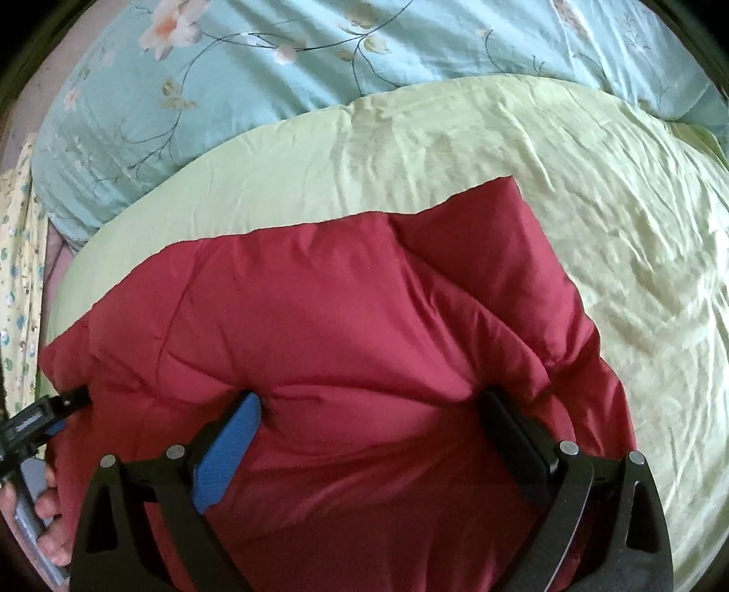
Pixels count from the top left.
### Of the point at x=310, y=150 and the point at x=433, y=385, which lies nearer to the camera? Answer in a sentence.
Of the point at x=433, y=385 and the point at x=310, y=150, the one nearer the lens is the point at x=433, y=385.

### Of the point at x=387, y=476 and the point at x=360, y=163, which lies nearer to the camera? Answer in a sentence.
Of the point at x=360, y=163 and the point at x=387, y=476, the one nearer the lens is the point at x=387, y=476.

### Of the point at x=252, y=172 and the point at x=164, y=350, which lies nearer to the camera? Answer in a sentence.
Of the point at x=164, y=350 and the point at x=252, y=172, the one nearer the lens is the point at x=164, y=350.

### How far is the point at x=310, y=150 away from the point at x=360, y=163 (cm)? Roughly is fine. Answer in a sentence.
A string stretched from the point at x=310, y=150 to the point at x=360, y=163 would measure 7 centimetres.

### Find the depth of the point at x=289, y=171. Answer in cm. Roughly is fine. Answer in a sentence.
In camera coordinates, the point at x=289, y=171 has a depth of 26 centimetres.

